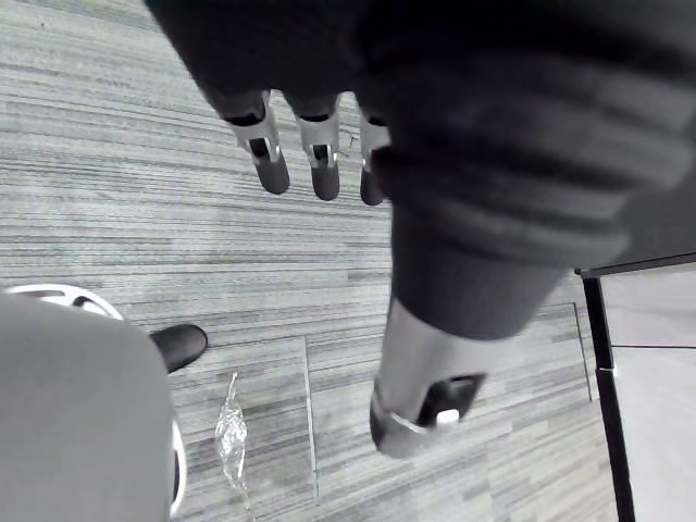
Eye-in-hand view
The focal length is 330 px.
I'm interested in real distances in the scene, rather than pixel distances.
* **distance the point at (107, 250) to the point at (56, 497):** 554 mm.
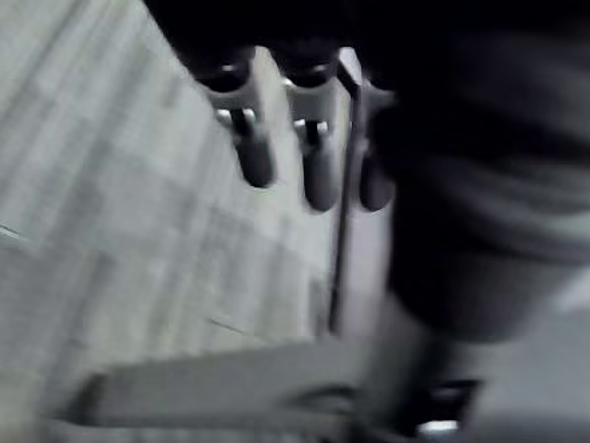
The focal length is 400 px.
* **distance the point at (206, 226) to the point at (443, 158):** 786 mm.
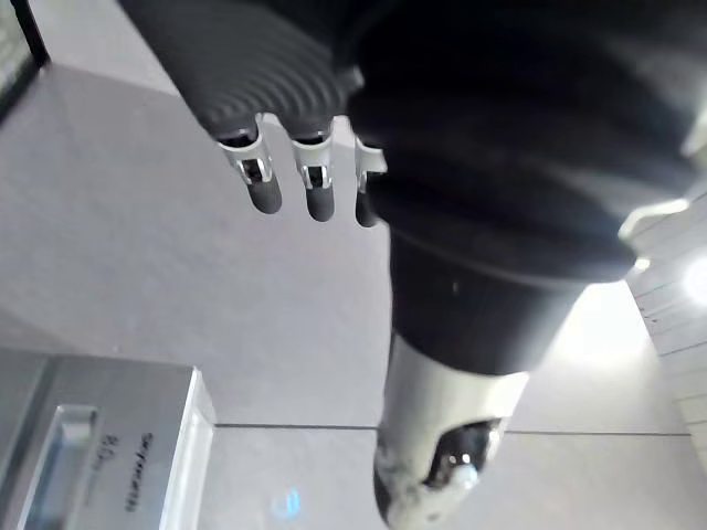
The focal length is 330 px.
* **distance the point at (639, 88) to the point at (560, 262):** 60 mm.
